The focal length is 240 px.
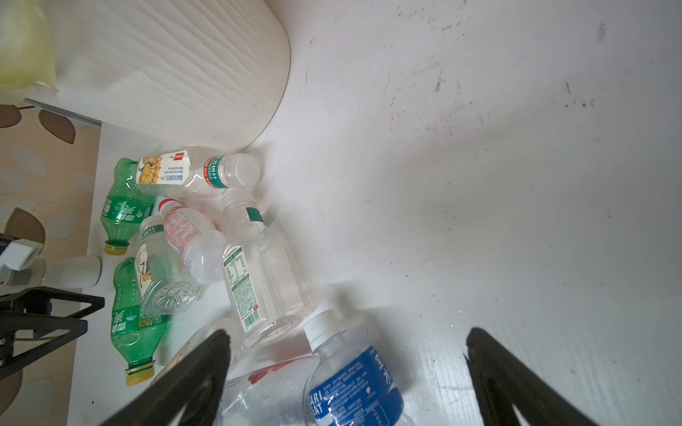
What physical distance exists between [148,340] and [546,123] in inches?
20.60

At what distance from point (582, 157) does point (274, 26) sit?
14.17 inches

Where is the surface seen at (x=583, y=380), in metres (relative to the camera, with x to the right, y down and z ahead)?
(0.152, 0.106, 0.155)

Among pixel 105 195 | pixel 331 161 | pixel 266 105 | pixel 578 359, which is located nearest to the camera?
pixel 578 359

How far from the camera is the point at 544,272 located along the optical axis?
0.173 metres

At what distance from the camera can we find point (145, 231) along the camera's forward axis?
36.8 cm

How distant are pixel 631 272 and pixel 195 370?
0.794ft

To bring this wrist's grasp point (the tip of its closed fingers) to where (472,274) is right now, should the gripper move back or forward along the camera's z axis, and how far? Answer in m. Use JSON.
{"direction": "forward", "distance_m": 0.099}

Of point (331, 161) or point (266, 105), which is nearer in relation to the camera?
point (331, 161)

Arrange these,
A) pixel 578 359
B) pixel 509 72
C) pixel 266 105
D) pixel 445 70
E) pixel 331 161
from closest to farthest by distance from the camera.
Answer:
pixel 578 359 → pixel 509 72 → pixel 445 70 → pixel 331 161 → pixel 266 105

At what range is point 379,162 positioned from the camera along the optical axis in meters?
0.246

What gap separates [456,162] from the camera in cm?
21.2

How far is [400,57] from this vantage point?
0.254m

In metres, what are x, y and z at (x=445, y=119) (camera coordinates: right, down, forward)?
(0.089, -0.076, 0.222)

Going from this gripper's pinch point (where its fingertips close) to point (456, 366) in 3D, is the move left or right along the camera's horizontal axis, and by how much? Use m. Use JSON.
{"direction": "right", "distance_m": 0.086}

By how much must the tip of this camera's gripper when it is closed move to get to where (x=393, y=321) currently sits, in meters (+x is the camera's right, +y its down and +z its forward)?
(0.041, 0.047, 0.122)

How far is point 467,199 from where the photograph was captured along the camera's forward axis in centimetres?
20.3

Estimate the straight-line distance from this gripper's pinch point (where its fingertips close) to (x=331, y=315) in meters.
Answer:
0.122

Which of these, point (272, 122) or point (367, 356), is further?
point (272, 122)

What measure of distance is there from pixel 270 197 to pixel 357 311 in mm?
172

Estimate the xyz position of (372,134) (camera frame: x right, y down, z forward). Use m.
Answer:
(0.024, -0.072, 0.255)

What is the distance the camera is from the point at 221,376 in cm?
8.9

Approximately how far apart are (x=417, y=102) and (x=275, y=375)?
0.271 metres

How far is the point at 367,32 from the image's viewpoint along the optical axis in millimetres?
280

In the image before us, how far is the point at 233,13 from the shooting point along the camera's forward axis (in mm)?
252

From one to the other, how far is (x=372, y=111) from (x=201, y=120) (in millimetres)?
200

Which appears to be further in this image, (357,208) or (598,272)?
(357,208)
